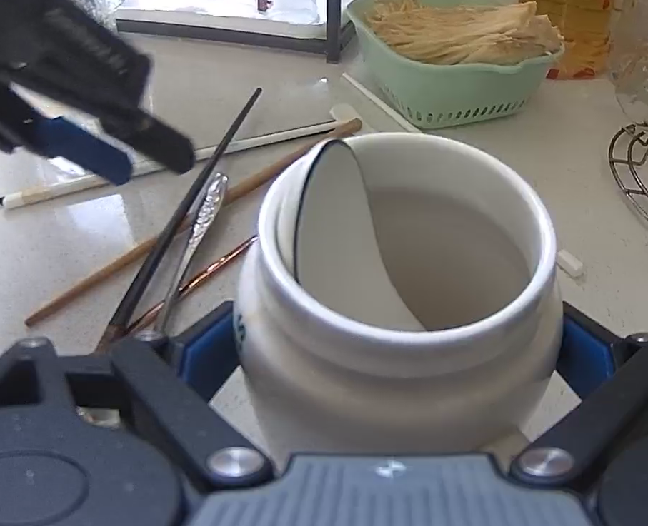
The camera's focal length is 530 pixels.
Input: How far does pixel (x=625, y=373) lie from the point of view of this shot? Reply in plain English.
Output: The estimated depth of pixel (x=625, y=373) from the camera is 3in.
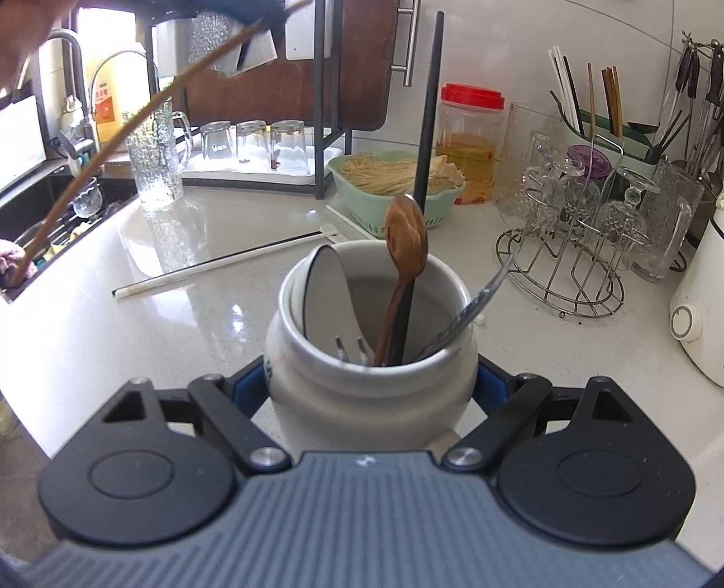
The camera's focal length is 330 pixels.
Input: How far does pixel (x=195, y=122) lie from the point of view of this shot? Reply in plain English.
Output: The estimated depth of pixel (x=195, y=122) from the camera is 19in.
